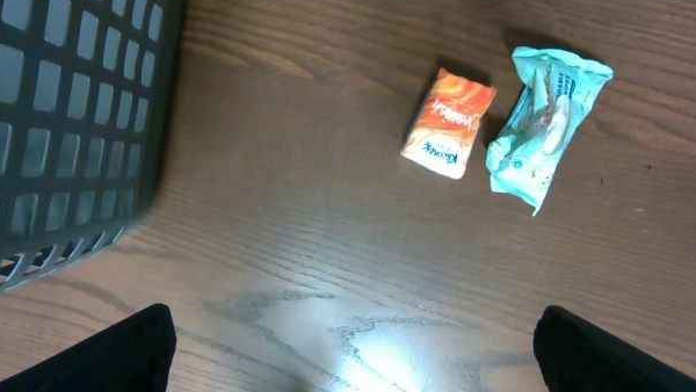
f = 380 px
Query: Depth to the spot at [79, 297], please.
A) 36.0 cm
B) 6.6 cm
C) 11.6 cm
D) 20.4 cm
Result: A
Query: The spot at [320, 84] to the spot at [79, 297], how far?
A) 18.3 cm
B) 30.5 cm
Result: B
Query: Using depth, how far is the spot at [0, 321] from the spot at [288, 49]?
A) 74.9 cm
B) 38.3 cm
Result: B
Query: Estimate the real-world distance between the spot at [299, 36] and the spot at [123, 305].
A) 29.7 cm
B) 59.4 cm
C) 14.9 cm
D) 118.6 cm
Result: A
Query: i need the depth for the spot at [0, 321]
A) 127.2 cm
B) 55.8 cm
C) 84.2 cm
D) 36.9 cm
Result: D
Query: In this picture, how far from the camera is the spot at [123, 305]?
A) 22.1 cm
B) 35.5 cm
Result: B
Query: What depth does the camera see the spot at [288, 49] at?
A) 55.1 cm
B) 33.0 cm
Result: B
